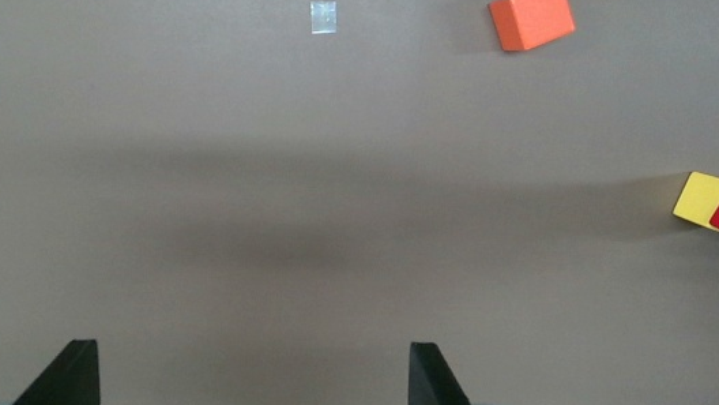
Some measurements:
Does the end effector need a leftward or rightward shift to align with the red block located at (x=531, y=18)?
For the red block located at (x=531, y=18), it's right.
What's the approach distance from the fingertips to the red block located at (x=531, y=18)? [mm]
The red block located at (x=531, y=18) is 322 mm ahead.
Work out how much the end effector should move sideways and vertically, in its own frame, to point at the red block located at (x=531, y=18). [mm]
The sideways and vertical offset from the gripper's axis to the red block located at (x=531, y=18) is 227 mm to the right and 157 mm up.
